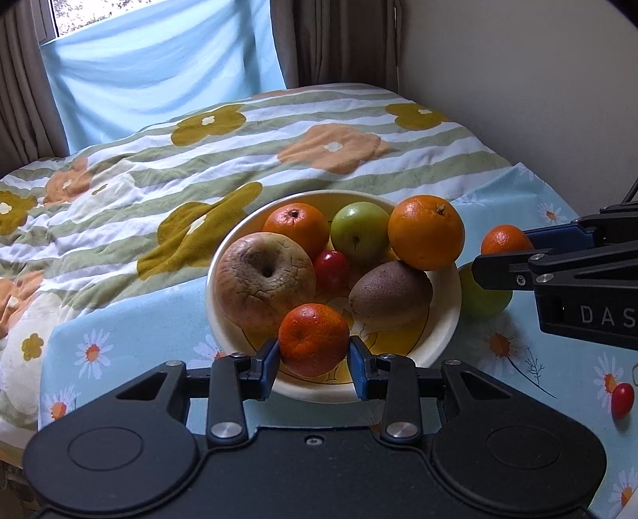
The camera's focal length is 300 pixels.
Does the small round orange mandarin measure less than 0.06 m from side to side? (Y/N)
Y
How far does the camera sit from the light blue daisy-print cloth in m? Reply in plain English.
The distance from the camera to the light blue daisy-print cloth is 0.222 m.
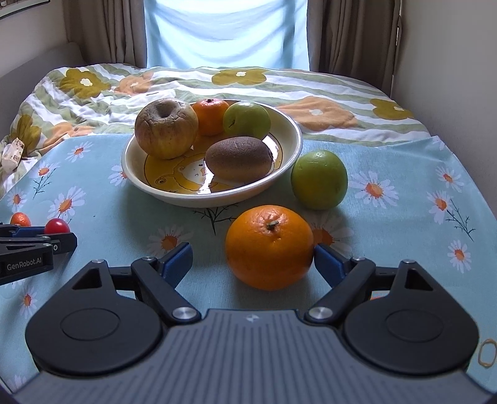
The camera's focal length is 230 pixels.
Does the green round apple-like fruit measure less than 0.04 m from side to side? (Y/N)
N
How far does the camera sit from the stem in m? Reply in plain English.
The distance from the camera to the stem is 0.141 m.
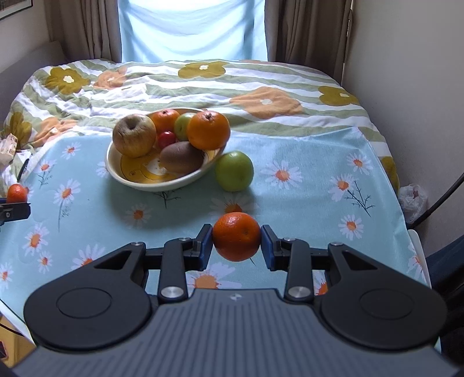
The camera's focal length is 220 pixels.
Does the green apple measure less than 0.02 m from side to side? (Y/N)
N
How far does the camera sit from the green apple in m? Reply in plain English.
The distance from the camera to the green apple is 0.274 m.
